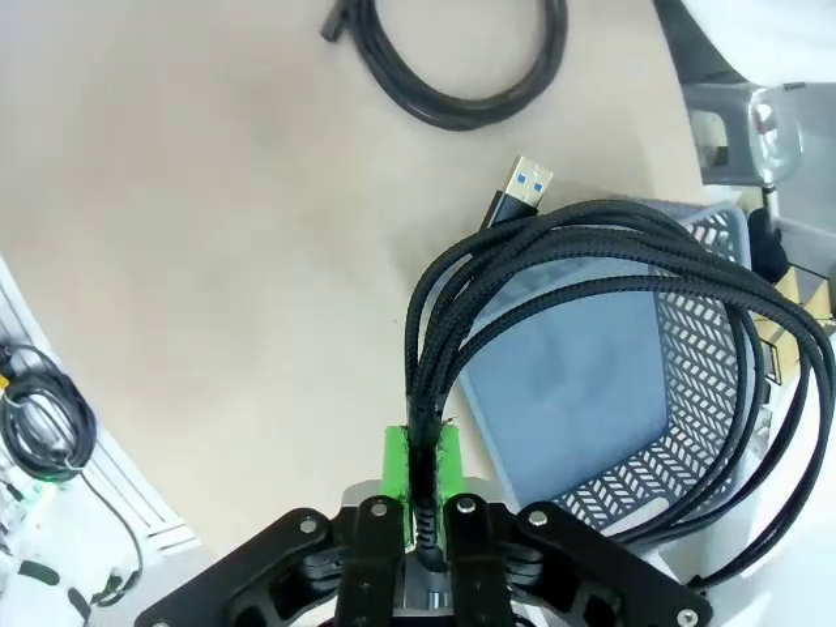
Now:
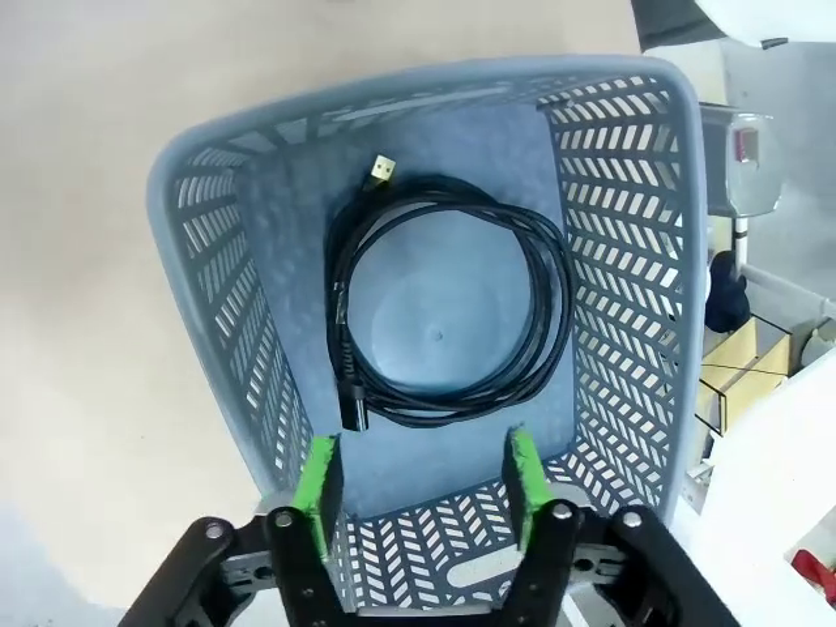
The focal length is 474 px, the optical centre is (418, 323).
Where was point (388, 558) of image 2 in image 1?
hidden
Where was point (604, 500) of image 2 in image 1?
[694, 467]
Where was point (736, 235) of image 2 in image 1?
[765, 191]
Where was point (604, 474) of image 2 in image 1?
[692, 448]
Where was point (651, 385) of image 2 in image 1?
[721, 389]
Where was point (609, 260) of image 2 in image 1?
[686, 307]
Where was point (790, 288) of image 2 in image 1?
[822, 234]
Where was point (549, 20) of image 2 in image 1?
[625, 125]
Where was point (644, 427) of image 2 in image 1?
[719, 415]
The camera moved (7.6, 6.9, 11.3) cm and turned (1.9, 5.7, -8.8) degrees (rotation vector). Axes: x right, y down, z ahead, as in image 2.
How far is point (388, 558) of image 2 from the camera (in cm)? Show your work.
In image 1: hidden, so can't triangulate
Depth by eye: about 31.5 cm
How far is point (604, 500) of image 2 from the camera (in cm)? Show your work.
In image 1: (694, 467)
Lens distortion: too large to triangulate
Depth by eye: about 32.2 cm
